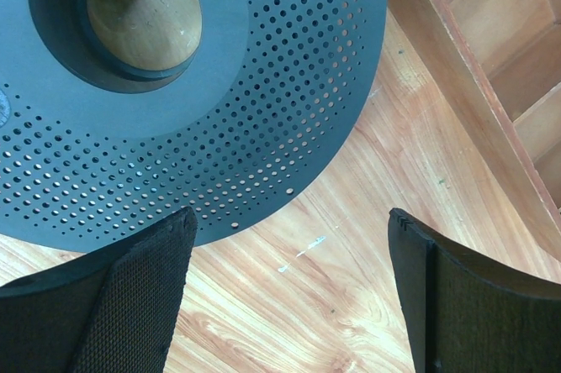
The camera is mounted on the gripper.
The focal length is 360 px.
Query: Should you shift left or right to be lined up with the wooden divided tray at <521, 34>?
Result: Right, I think.
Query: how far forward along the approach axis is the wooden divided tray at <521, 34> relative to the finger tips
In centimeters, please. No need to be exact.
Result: 14 centimeters forward.
